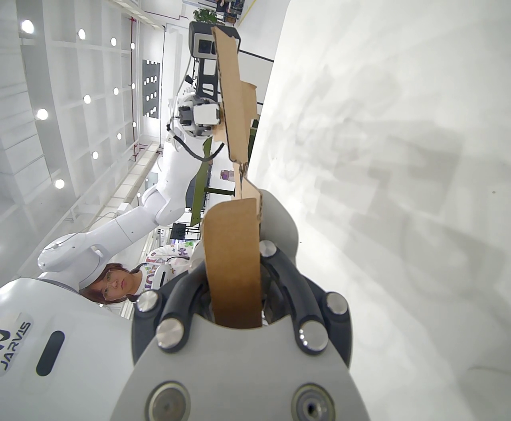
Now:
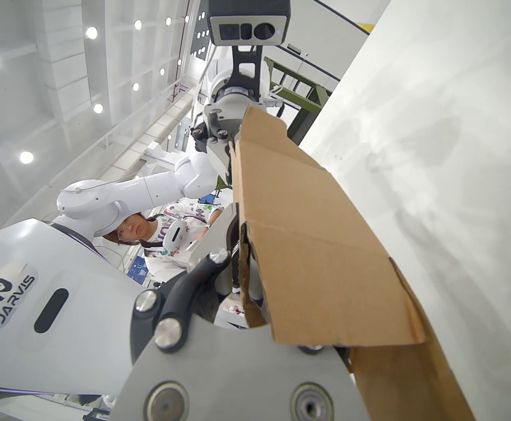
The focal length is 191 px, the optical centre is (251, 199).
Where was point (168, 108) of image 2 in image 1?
[131, 168]
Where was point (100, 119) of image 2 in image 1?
[63, 194]
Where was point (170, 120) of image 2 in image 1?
[136, 178]
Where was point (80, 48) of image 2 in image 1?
[33, 130]
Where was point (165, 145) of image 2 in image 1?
[136, 203]
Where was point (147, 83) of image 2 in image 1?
[106, 150]
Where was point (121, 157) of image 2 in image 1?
[91, 226]
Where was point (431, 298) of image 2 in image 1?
[348, 217]
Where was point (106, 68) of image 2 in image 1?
[62, 144]
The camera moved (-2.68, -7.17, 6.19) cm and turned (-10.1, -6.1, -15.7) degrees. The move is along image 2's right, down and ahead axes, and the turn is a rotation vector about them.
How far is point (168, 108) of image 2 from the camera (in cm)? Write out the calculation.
Same point in image 1: (131, 168)
Lens distortion: small
Without the rotation = (131, 168) rotated by (10.1, 6.1, 15.7) degrees = (169, 106)
Parallax in y = 106 - 108 = -2 px, too small to triangulate
Depth by eye ≈ 589.4 cm
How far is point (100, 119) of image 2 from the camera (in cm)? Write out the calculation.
Same point in image 1: (63, 194)
Lens distortion: too large to triangulate
Depth by eye ≈ 423.5 cm
